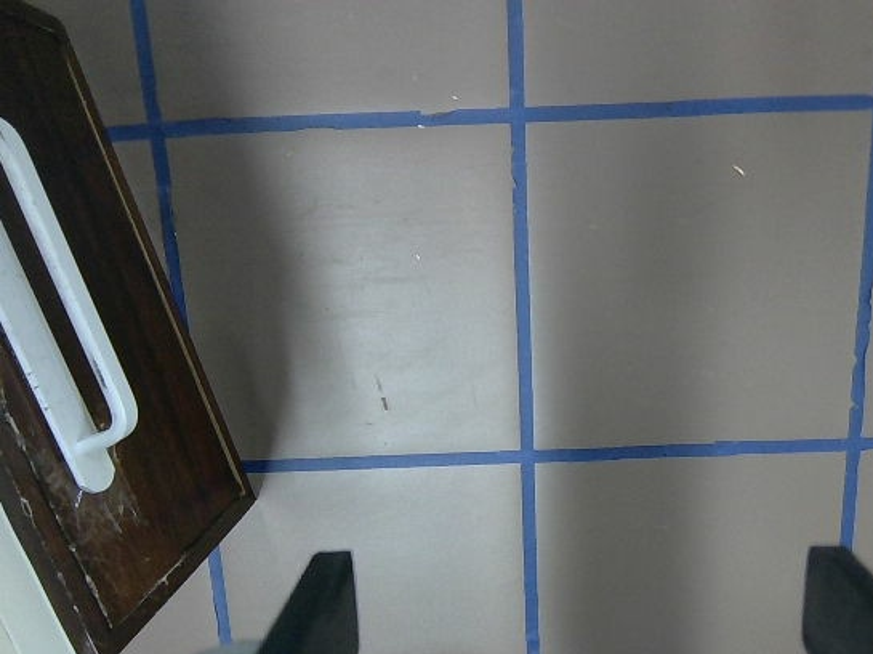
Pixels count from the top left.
| the handle at (84, 444) left-right relation to gripper | left |
| depth reading for the handle at (84, 444) (centimeters) | 35.6 |
